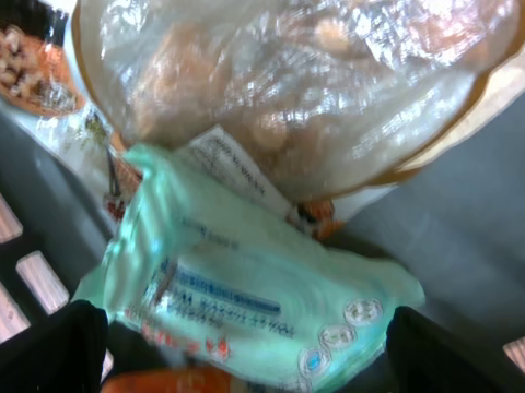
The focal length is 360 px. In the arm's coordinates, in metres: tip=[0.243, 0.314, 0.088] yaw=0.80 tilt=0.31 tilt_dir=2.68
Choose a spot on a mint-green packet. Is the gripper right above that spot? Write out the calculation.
Mint-green packet: pixel (242, 288)
Going straight down, the gripper lands at: (244, 299)
Offset right in the image ≈ 0.000 m
Offset up in the image ≈ 0.003 m
Image right, in the arm's axes = (cos(yaw), sin(yaw)) = (cos(0.80), sin(0.80)) = (0.697, 0.717)
Image up, in the arm's axes = (-sin(yaw), cos(yaw)) = (-0.717, 0.697)
Move = offset right · image right + offset up · image up = 0.000 · (0.697, 0.717) + 0.003 · (-0.717, 0.697) = (-0.002, 0.002) m
New position = tip + move = (0.243, 0.314) + (-0.002, 0.002) = (0.241, 0.316) m
Distance to move = √((-0.002)² + 0.002²) = 0.003 m
Lined up (within 0.02 m)? 0.003 < 0.02, so yes
